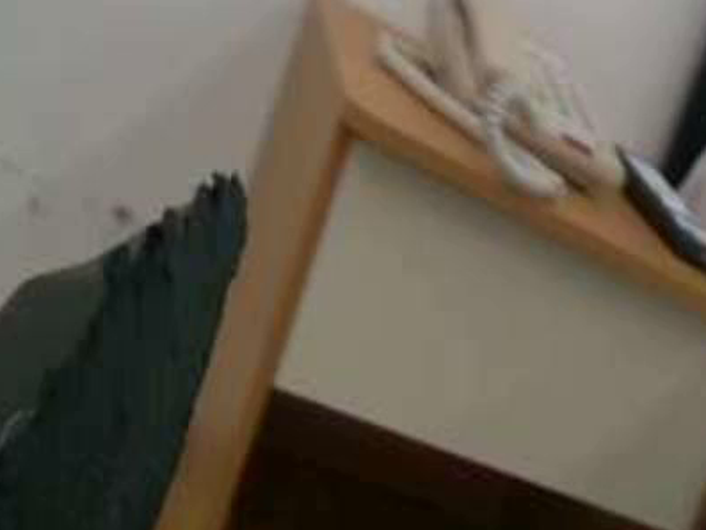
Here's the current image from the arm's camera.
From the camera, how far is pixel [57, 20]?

approx. 34.0 in

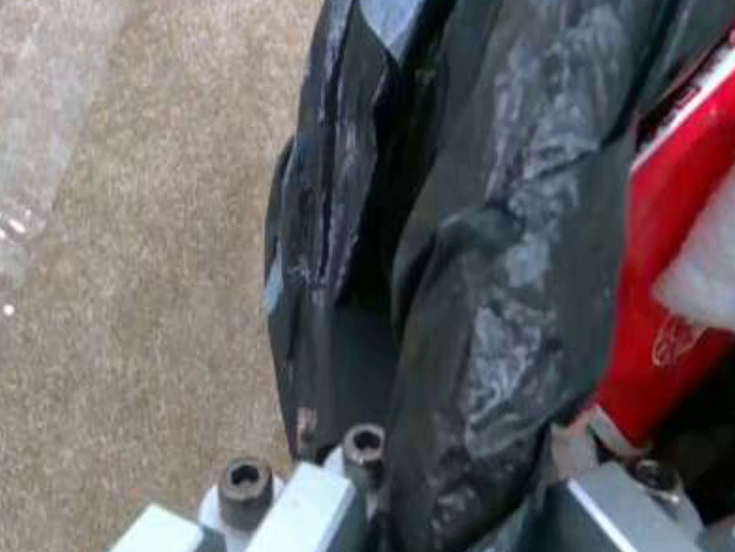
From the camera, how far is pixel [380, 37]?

approx. 4.2 in

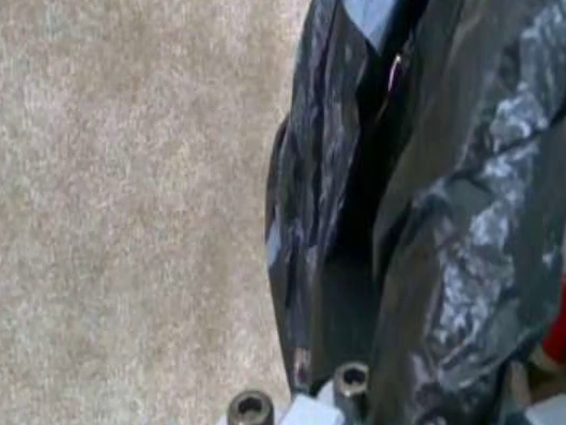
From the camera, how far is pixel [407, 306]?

approx. 3.0 in

